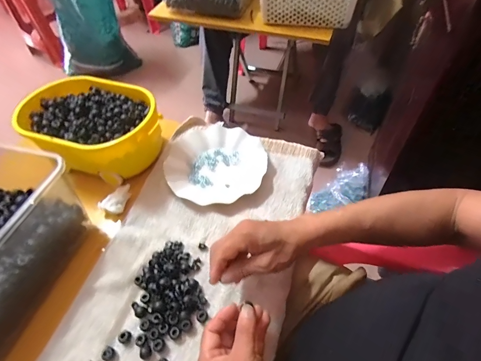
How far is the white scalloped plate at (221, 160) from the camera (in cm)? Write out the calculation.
Edges: (163, 165), (267, 165)
True size ≈ 19.6 cm
Apparent size = 267 − 163 = 104 px
Focal length ≈ 290 px
Distance from the camera = focal length × true size / apparent size = 290 × 19.6 / 104 = 54.7 cm
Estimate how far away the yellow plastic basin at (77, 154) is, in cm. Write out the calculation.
Edges: (17, 105), (161, 152)
True size ≈ 27.6 cm
Apparent size = √((161 − 17)² + (152 − 105)²) = 151 px
Distance from the camera = focal length × true size / apparent size = 290 × 27.6 / 151 = 53.0 cm
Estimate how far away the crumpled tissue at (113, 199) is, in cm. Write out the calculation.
Edges: (99, 208), (129, 184)
True size ≈ 6.7 cm
Apparent size = √((129 − 99)² + (208 − 184)²) = 38 px
Distance from the camera = focal length × true size / apparent size = 290 × 6.7 / 38 = 51.1 cm
